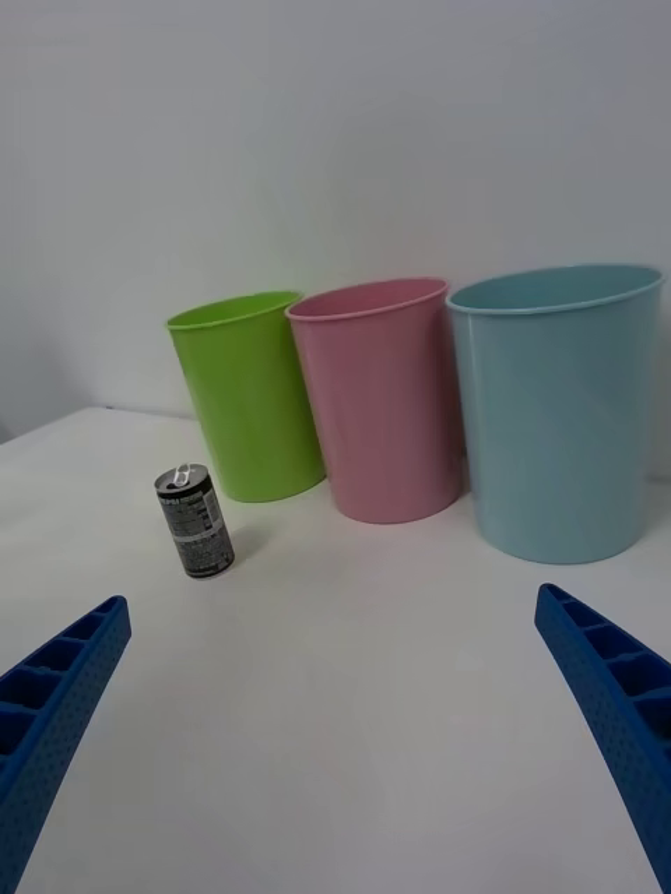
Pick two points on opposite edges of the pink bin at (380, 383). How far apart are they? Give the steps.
True span: about 26.7 cm
Endpoints: (366, 284), (388, 521)
Apparent span = sqrt((388 - 366)^2 + (521 - 284)^2) = 238 px
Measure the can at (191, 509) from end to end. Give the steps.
True span: about 11.1 cm
Endpoints: (177, 467), (213, 574)
Apparent span = sqrt((213 - 177)^2 + (574 - 467)^2) = 113 px
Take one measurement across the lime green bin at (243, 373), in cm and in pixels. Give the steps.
True span: about 26.5 cm
Endpoints: (230, 300), (280, 497)
Apparent span = sqrt((280 - 230)^2 + (497 - 300)^2) = 203 px
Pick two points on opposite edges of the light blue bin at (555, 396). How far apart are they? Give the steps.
True span: about 26.7 cm
Endpoints: (553, 268), (581, 562)
Apparent span = sqrt((581 - 553)^2 + (562 - 268)^2) = 295 px
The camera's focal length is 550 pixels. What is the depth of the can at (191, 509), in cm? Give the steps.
Depth = focal length * true span / apparent span = 550 * 11.1 / 113 = 54.0 cm
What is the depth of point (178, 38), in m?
0.642
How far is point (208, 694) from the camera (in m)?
0.407
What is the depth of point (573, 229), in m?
0.510
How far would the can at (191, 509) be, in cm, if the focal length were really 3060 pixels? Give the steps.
Depth = focal length * true span / apparent span = 3060 * 11.1 / 113 = 300.6 cm
